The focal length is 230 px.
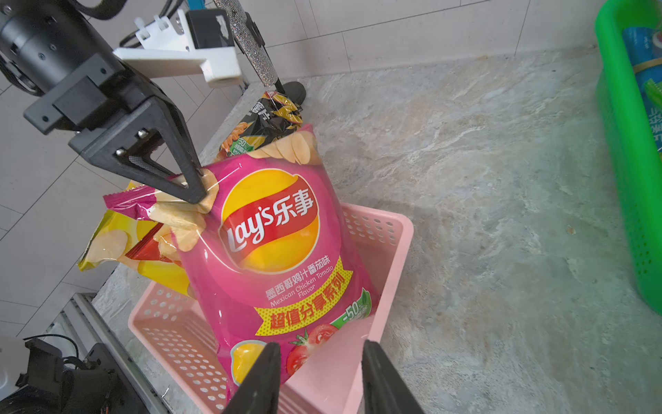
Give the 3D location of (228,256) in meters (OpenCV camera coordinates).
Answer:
(-0.079, 0.031, 0.195)

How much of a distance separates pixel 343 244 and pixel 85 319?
640 mm

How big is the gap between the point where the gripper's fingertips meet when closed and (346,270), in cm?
13.0

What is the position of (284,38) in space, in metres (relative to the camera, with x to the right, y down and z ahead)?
(-0.096, -0.426, 0.593)

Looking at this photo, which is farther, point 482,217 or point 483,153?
point 483,153

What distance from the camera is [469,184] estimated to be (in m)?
0.33

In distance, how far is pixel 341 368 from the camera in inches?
11.03

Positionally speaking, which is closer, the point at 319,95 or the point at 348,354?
the point at 348,354

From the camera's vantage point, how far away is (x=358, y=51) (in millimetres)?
533

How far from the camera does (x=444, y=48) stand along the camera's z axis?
0.46m

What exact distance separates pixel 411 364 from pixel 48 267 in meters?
0.76

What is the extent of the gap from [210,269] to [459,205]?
31.4 cm

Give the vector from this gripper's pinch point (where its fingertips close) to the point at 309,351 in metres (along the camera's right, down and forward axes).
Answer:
(-0.013, 0.066, 0.121)

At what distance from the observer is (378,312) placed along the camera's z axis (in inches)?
8.66

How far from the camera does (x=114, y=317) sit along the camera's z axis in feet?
1.60

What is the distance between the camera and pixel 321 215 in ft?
0.71

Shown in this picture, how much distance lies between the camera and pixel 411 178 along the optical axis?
1.209 ft

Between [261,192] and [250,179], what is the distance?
14 millimetres

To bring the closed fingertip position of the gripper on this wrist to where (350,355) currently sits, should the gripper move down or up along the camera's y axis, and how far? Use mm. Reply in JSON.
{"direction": "down", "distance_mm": 106}

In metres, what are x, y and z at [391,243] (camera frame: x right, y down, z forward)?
(0.093, 0.032, 0.307)

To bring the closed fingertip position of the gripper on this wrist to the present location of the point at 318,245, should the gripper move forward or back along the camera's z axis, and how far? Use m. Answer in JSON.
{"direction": "forward", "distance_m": 0.117}

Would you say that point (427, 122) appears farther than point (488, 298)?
Yes

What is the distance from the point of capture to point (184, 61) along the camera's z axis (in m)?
0.19

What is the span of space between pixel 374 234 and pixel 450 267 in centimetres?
9.9

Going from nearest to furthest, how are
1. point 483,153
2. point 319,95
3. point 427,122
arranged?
point 483,153
point 427,122
point 319,95

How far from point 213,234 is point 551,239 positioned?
356 mm

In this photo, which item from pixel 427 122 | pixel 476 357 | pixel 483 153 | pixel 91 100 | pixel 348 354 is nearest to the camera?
pixel 91 100
